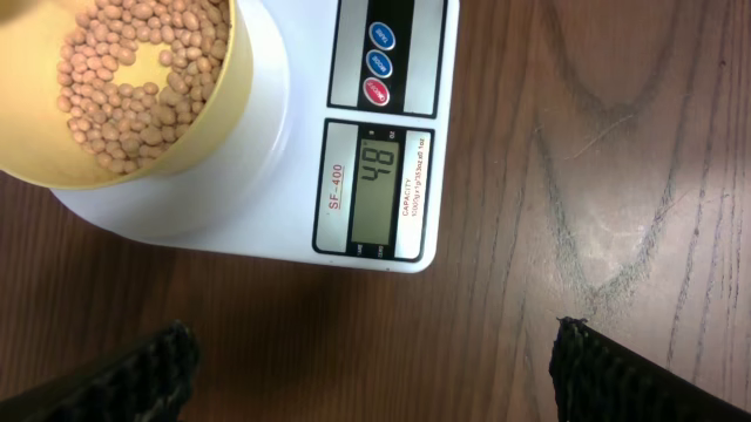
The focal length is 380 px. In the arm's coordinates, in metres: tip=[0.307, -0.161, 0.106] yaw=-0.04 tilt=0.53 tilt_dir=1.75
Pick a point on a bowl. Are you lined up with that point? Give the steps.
Bowl: pixel (42, 157)
Spot straight below the gripper: (402, 286)
Offset right in the picture ≈ -0.149 m
Offset up in the picture ≈ 0.059 m
Picture right, in the arm's axes = (cos(yaw), sin(yaw)) = (cos(-0.04), sin(-0.04)) = (0.999, -0.040)
Picture up, in the arm's axes = (-sin(yaw), cos(yaw)) = (0.040, 0.999)
Move = offset right × picture right + offset up × picture up = -0.149 × (0.999, -0.040) + 0.059 × (0.040, 0.999) = (-0.146, 0.065) m
Target = tip + move = (0.307, -0.161) + (-0.146, 0.065) = (0.161, -0.096) m
Distance to move = √((-0.146)² + 0.065²) = 0.160 m
Lined up (within 0.02 m)? 0.160 ≥ 0.02, so no
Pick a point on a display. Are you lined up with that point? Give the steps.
Display: pixel (379, 151)
Spot straight below the gripper: (402, 286)
Offset right in the picture ≈ -0.011 m
Offset up in the picture ≈ 0.070 m
Picture right, in the arm's axes = (cos(yaw), sin(yaw)) = (cos(-0.04), sin(-0.04)) = (0.999, -0.040)
Picture up, in the arm's axes = (-sin(yaw), cos(yaw)) = (0.040, 0.999)
Move = offset right × picture right + offset up × picture up = -0.011 × (0.999, -0.040) + 0.070 × (0.040, 0.999) = (-0.008, 0.070) m
Target = tip + move = (0.307, -0.161) + (-0.008, 0.070) = (0.299, -0.091) m
Distance to move = √((-0.008)² + 0.070²) = 0.070 m
Lined up (within 0.02 m)? 0.070 ≥ 0.02, so no
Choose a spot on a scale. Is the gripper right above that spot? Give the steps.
Scale: pixel (313, 192)
Spot straight below the gripper: (402, 286)
Offset right in the picture ≈ -0.044 m
Offset up in the picture ≈ 0.048 m
Picture right, in the arm's axes = (cos(yaw), sin(yaw)) = (cos(-0.04), sin(-0.04)) = (0.999, -0.040)
Picture up, in the arm's axes = (-sin(yaw), cos(yaw)) = (0.040, 0.999)
Move = offset right × picture right + offset up × picture up = -0.044 × (0.999, -0.040) + 0.048 × (0.040, 0.999) = (-0.042, 0.050) m
Target = tip + move = (0.307, -0.161) + (-0.042, 0.050) = (0.265, -0.111) m
Distance to move = √((-0.042)² + 0.050²) = 0.065 m
Lined up (within 0.02 m)? 0.065 ≥ 0.02, so no
